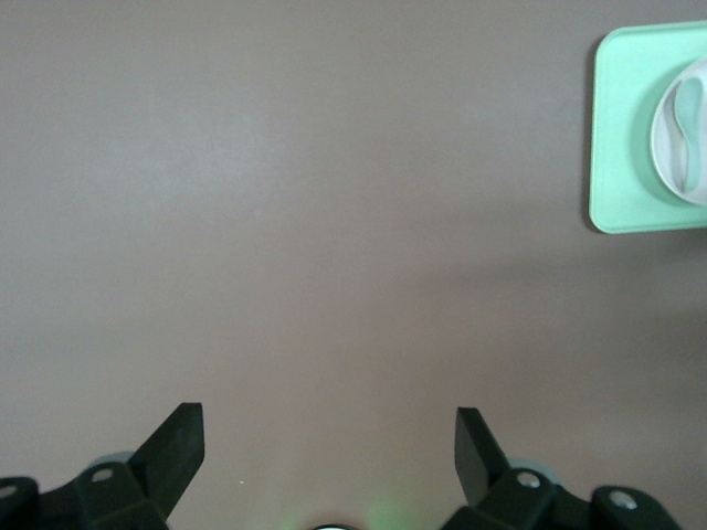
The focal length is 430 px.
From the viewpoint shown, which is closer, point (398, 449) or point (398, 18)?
point (398, 18)

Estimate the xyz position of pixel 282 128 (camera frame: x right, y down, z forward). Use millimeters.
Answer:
(-101, -191, 578)

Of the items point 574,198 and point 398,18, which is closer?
point 398,18

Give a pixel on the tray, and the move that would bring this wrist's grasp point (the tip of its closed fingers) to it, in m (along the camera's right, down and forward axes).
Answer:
[619, 134], offset (0.369, -0.248, 0.416)

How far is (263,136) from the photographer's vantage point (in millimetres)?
580

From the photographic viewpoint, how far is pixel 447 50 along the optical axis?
56.1cm

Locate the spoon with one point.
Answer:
(692, 145)

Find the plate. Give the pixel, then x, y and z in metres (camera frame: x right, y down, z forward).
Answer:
(662, 138), at (0.411, -0.177, 0.571)

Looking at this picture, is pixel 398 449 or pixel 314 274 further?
pixel 398 449

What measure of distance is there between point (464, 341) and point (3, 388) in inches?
27.74

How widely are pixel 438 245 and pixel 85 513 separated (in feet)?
1.823

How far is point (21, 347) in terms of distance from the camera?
2.088 ft

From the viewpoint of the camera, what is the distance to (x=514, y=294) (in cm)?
62.8

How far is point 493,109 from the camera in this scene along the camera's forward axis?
22.70 inches

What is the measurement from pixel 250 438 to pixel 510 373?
0.418 metres

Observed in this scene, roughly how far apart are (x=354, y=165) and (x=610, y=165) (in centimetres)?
35.5

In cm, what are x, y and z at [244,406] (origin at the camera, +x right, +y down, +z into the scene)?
(-17.4, 21.2, 66.0)

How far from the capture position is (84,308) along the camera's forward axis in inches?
24.65

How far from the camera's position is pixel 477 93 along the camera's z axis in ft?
1.877

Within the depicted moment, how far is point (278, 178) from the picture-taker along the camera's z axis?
59.1 cm
